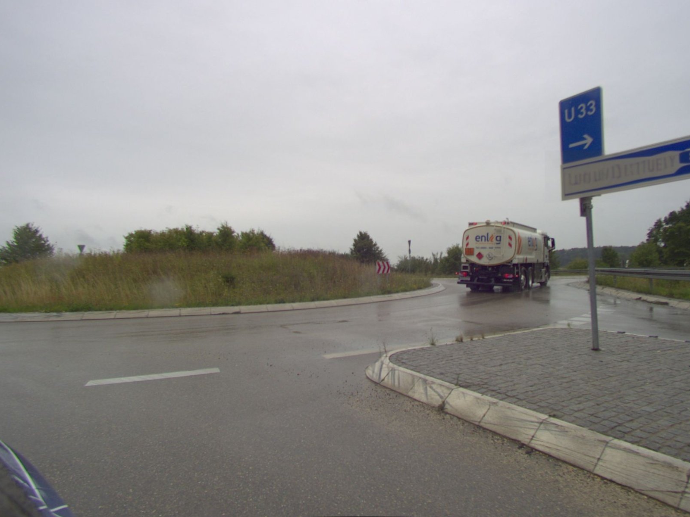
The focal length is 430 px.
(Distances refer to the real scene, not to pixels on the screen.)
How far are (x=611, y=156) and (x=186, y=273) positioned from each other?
1500 cm

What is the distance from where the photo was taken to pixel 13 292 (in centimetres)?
1326

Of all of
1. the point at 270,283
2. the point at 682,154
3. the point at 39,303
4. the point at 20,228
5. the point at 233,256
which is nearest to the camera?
the point at 682,154

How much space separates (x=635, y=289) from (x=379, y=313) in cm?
1079

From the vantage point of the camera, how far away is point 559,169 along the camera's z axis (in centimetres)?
593

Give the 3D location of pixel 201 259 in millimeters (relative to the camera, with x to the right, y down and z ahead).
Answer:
(-6157, 41, 18810)

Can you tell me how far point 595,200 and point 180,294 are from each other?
1261 centimetres

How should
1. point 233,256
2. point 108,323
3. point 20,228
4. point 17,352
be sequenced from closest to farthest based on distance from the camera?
point 17,352
point 108,323
point 233,256
point 20,228

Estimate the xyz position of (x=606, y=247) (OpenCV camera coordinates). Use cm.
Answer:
(3954, -159, 6316)

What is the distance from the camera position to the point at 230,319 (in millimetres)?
10955

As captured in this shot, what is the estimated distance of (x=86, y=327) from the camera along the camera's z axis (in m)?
10.9

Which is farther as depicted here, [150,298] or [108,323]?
[150,298]

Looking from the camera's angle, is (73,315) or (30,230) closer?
(73,315)

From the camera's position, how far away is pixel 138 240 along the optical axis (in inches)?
884

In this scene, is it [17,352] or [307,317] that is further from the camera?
[307,317]

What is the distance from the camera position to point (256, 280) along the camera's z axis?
1657 cm

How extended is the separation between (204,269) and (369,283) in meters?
6.57

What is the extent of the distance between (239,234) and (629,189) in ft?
76.8

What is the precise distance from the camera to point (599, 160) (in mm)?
5455

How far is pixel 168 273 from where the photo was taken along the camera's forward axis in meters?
16.2

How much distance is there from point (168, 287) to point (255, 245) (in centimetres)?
869

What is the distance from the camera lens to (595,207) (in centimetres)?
560

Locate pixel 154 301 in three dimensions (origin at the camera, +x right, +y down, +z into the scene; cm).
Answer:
(-589, 131, 1363)
